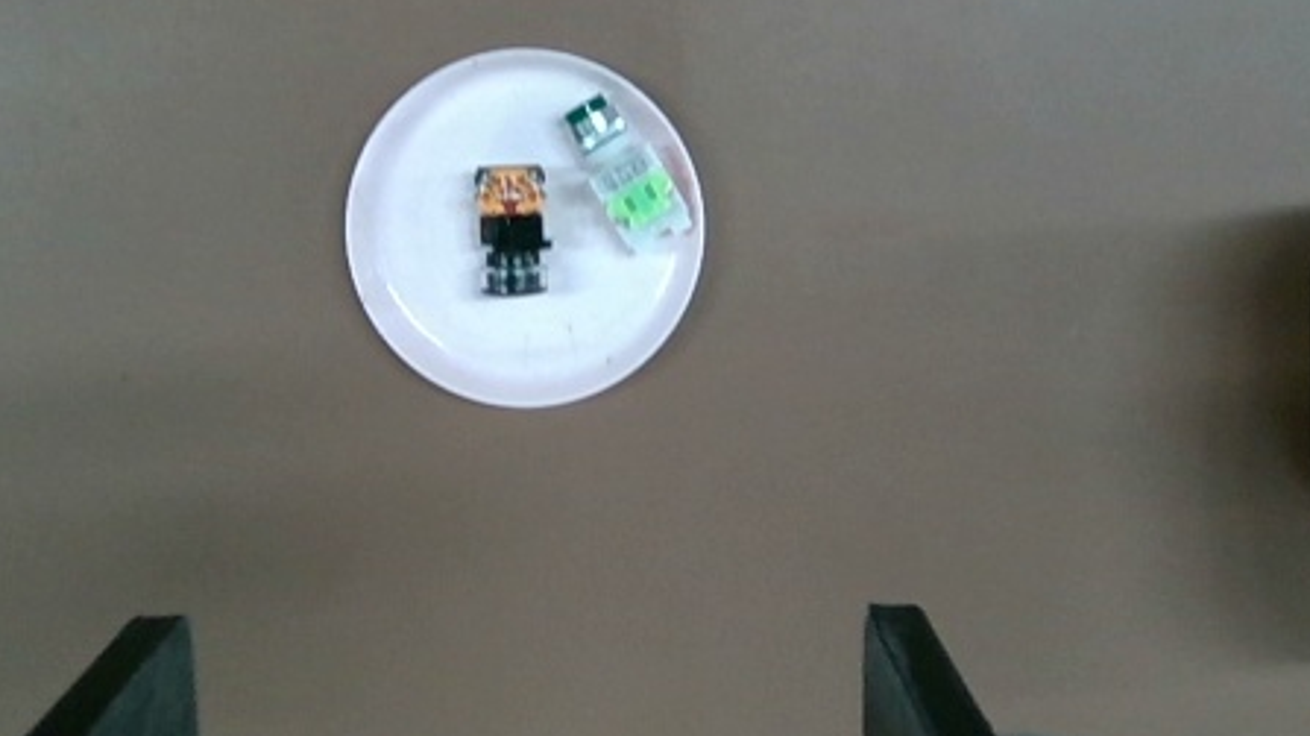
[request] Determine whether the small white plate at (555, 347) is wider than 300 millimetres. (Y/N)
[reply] N
